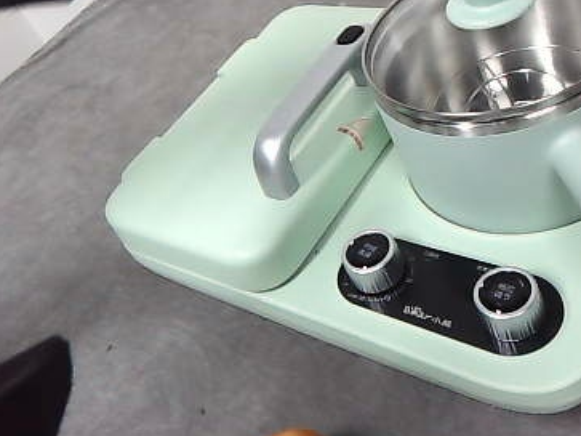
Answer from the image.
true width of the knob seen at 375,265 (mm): 33
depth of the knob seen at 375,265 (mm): 411
